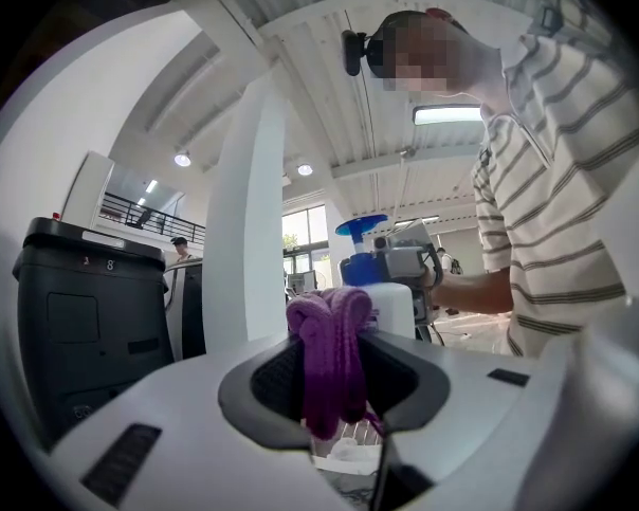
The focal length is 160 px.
distance camera the purple cloth at pixel (328, 348)
[centimetres]
8.8
Of the spot at (290, 106) and the spot at (218, 239), which is a longer way from the camera?
spot at (290, 106)
What's the spatial distance between the purple cloth at pixel (328, 348) and the spot at (290, 106)? [centimetres]
164.2
